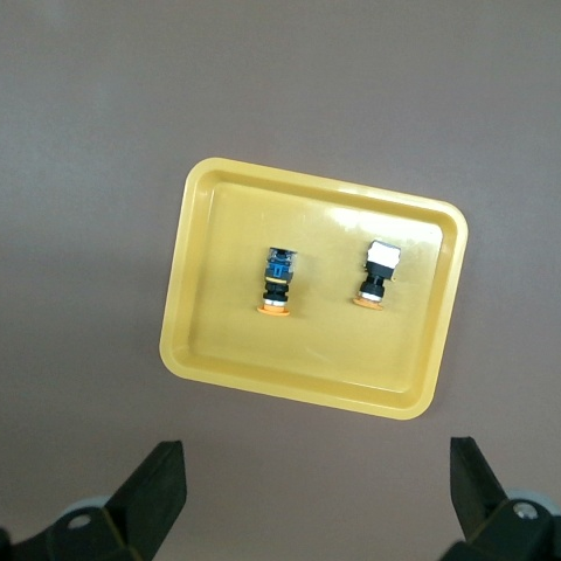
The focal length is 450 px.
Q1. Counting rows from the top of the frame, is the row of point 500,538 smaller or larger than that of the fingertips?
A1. The row number is larger for point 500,538.

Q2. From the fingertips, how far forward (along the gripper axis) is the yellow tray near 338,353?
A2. Roughly 39.2 cm ahead of the tips.

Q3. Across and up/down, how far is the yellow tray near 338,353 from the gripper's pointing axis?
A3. Shift 0.3 cm right and 7.4 cm down.

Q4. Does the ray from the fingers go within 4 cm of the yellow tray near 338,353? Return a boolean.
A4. false

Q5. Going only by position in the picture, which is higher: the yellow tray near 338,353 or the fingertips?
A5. In the picture, the yellow tray near 338,353 appears higher than the fingertips.

